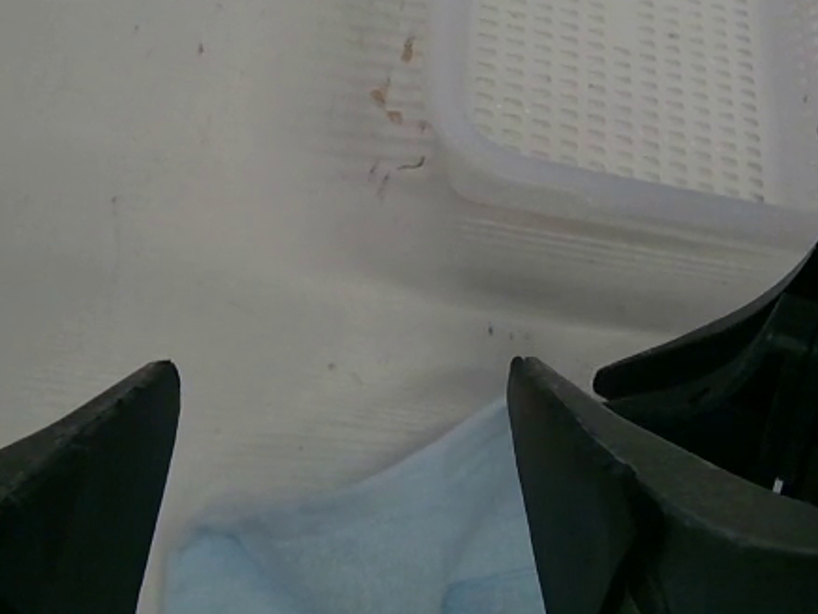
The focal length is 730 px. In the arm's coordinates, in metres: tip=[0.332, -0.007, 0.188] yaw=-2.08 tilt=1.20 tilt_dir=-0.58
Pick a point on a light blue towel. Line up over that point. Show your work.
Light blue towel: at (396, 584)
Where the gripper would land: (287, 445)
Offset right in the picture: about 0.046 m
Offset up in the picture: about -0.054 m
Picture right, in the arm's axes = (cos(yaw), sin(yaw)) = (cos(-2.08), sin(-2.08)) = (-0.487, -0.873)
Picture up, in the arm's axes = (-sin(yaw), cos(yaw)) = (0.873, -0.487)
Move = offset right * picture right + offset up * picture up = 0.046 * (-0.487, -0.873) + (-0.054) * (0.873, -0.487) = (-0.070, -0.014) m
Goal = tip + move = (0.332, -0.007) + (-0.070, -0.014) = (0.262, -0.021) m
Distance to move = sqrt((-0.070)^2 + (-0.014)^2) = 0.071 m
Lined up to begin with (within 0.02 m)? 0.071 >= 0.02, so no
